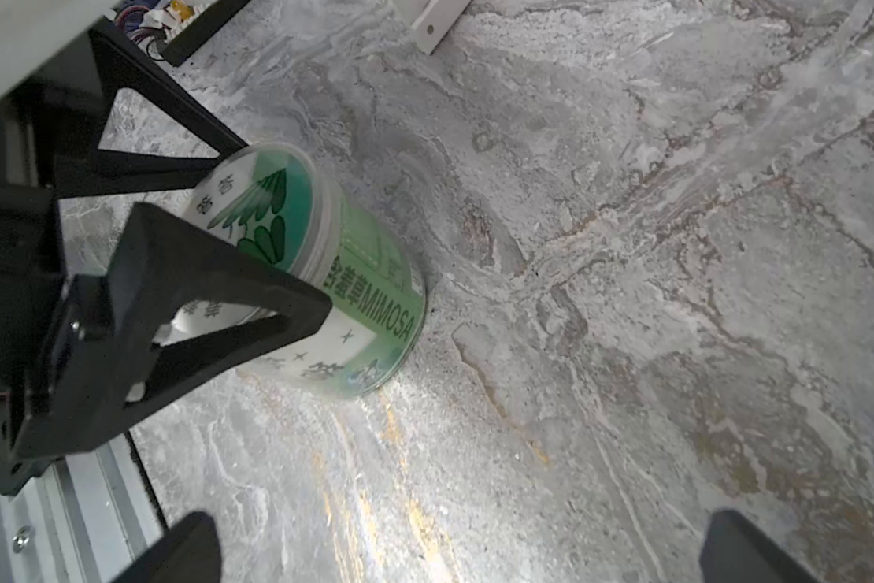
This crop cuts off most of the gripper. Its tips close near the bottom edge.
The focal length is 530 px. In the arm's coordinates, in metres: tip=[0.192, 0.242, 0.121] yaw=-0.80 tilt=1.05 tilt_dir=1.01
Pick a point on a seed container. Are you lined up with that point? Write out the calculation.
Seed container: at (365, 287)
Going straight down, the gripper lands at: (597, 564)
Gap right in the picture ≈ -0.076 m
Gap up in the picture ≈ 0.093 m
Picture right, in the arm's axes = (cos(yaw), sin(yaw)) = (cos(-0.80), sin(-0.80)) = (0.697, -0.717)
Picture up, in the arm's axes = (-sin(yaw), cos(yaw)) = (0.717, 0.697)
Move = gap right × picture right + gap up × picture up = -0.076 × (0.697, -0.717) + 0.093 × (0.717, 0.697) = (0.014, 0.119) m
Goal = tip + move = (0.192, 0.242) + (0.014, 0.119) = (0.206, 0.361) m
Distance to move = √(0.014² + 0.119²) = 0.120 m
Lined up (within 0.02 m)? 0.120 ≥ 0.02, so no
